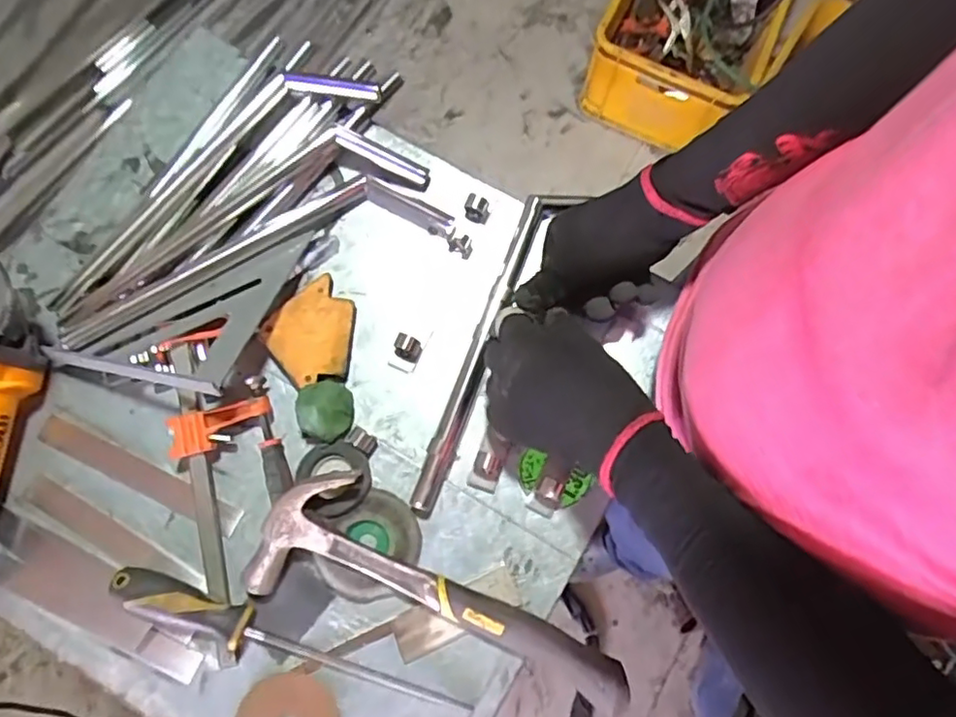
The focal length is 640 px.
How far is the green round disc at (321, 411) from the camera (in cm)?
55.5
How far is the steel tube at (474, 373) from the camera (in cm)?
57.5
